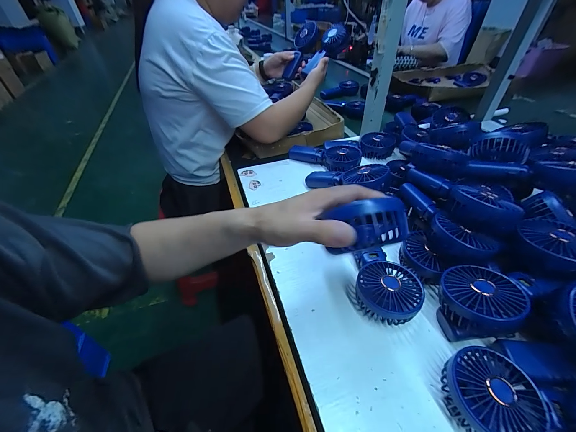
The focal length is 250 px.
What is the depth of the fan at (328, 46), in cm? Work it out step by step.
Edge pixels: (344, 26), (304, 76)
Actual size ≈ 19.6 cm
Size in the image = √((344 - 304)² + (76 - 26)²) = 64 px
Depth = focal length × actual size / size in the image = 250 × 19.6 / 64 = 76.6 cm
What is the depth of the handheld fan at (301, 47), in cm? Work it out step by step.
Edge pixels: (314, 21), (285, 80)
Actual size ≈ 21.3 cm
Size in the image = √((314 - 285)² + (80 - 21)²) = 66 px
Depth = focal length × actual size / size in the image = 250 × 21.3 / 66 = 80.7 cm
